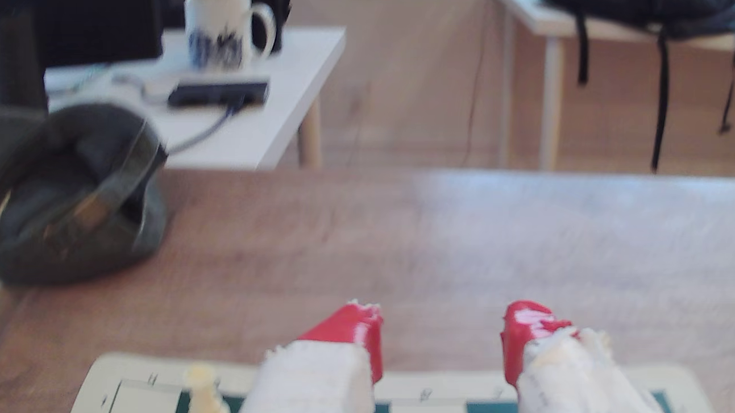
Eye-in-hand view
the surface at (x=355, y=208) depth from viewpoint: 20.2 inches.
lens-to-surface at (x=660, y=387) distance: 13.2 inches.
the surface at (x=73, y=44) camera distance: 24.4 inches.
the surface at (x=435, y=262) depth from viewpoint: 17.7 inches.
